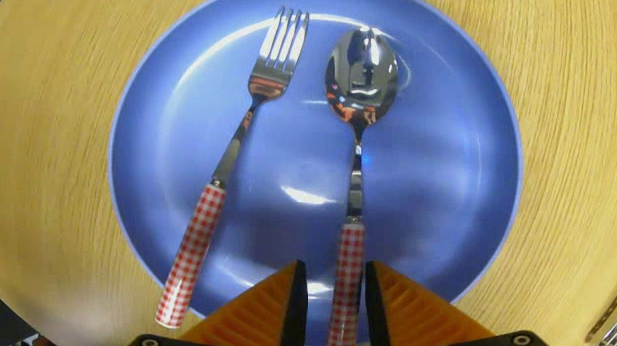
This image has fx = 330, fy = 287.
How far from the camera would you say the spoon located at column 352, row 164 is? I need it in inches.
~6.5 in
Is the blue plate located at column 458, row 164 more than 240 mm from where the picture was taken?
No
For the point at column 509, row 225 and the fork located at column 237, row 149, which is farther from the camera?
The fork located at column 237, row 149
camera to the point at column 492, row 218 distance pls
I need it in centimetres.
~14.4 cm
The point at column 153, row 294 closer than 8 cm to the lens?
No
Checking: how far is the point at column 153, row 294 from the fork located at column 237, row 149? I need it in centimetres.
~14.2 cm
